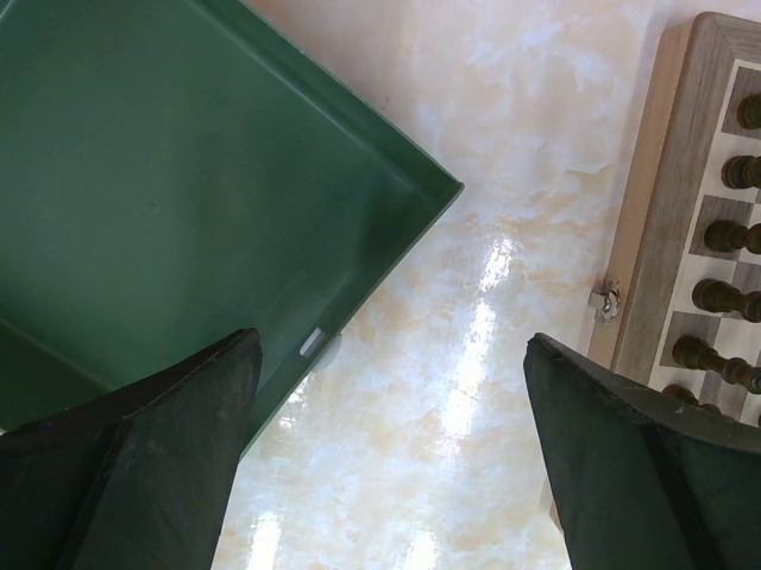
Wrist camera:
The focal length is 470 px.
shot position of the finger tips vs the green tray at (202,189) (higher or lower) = lower
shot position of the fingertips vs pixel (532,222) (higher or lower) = lower
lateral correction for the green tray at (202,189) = left
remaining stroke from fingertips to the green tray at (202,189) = 9.6 cm
